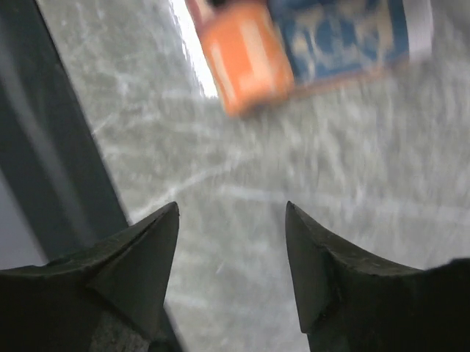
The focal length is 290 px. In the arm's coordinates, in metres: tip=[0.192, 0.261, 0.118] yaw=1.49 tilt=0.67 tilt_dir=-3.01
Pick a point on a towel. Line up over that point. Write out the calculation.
Towel: pixel (294, 44)
Going straight down, the gripper lands at: (256, 168)
Error right in the picture ≈ 0.029 m
Error up in the picture ≈ 0.101 m
Picture right, in the arm's axes = (cos(yaw), sin(yaw)) = (cos(1.49), sin(1.49)) = (0.081, 0.997)
Picture up, in the arm's axes = (-sin(yaw), cos(yaw)) = (-0.997, 0.081)
Move = error right * picture right + error up * picture up = 0.029 * (0.081, 0.997) + 0.101 * (-0.997, 0.081) = (-0.098, 0.037) m
Target = tip + move = (0.192, 0.261) + (-0.098, 0.037) = (0.094, 0.298) m
Distance to move = sqrt((-0.098)^2 + 0.037^2) = 0.105 m
Already lined up (within 0.02 m)? 0.105 >= 0.02, so no
